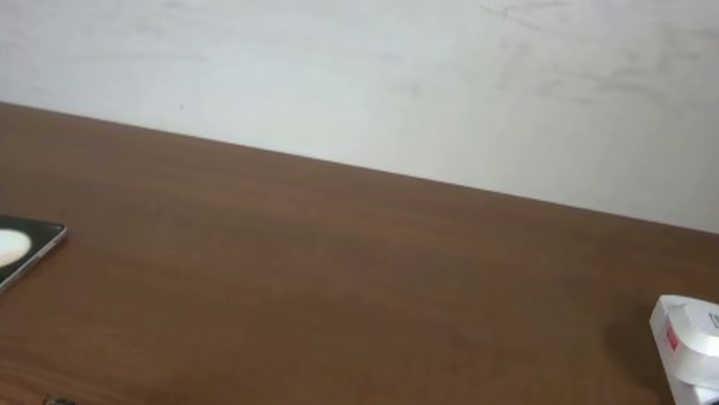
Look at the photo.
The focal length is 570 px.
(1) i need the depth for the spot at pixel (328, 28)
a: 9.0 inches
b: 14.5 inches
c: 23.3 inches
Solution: c
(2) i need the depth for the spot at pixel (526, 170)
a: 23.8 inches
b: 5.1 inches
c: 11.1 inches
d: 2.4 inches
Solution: a
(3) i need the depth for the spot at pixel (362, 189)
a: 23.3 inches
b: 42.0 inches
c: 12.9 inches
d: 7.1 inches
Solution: a
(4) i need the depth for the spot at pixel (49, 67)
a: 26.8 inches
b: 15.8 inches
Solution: a
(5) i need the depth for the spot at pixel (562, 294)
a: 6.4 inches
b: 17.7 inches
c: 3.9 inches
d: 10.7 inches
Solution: b
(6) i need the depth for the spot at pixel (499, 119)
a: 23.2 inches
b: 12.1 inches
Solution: a
